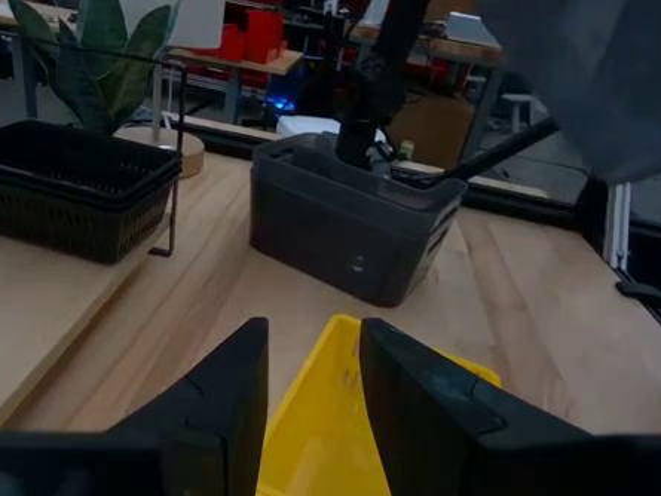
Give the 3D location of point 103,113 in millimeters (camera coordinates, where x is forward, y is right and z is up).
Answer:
(459, -227, 134)

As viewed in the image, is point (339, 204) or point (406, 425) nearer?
point (406, 425)

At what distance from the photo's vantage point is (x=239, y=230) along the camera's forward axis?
56.7cm

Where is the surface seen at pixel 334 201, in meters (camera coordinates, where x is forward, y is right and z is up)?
(0.451, 0.003, 0.043)

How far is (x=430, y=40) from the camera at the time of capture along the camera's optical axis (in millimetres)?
2261

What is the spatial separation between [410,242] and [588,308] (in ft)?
0.936

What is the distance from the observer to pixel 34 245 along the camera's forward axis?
375mm

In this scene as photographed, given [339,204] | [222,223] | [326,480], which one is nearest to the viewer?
[326,480]

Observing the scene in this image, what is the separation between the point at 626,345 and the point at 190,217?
1.618ft

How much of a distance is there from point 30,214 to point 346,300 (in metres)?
0.291

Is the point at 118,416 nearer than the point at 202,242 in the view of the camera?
Yes

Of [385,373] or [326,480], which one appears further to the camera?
[326,480]

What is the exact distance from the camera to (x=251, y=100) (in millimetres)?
3342

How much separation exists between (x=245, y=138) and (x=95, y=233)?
52.7 centimetres

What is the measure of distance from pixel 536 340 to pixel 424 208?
176 millimetres

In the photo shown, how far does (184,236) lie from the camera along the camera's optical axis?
521 mm

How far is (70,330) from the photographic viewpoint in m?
0.302

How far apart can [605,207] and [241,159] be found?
572 millimetres

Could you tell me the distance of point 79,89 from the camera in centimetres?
44.2

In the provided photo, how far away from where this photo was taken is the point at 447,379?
0.250 feet

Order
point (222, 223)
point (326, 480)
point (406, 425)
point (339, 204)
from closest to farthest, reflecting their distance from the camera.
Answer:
point (406, 425) < point (326, 480) < point (339, 204) < point (222, 223)

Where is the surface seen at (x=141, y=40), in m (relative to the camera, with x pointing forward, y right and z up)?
(0.415, -0.168, 0.185)

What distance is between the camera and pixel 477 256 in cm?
65.2
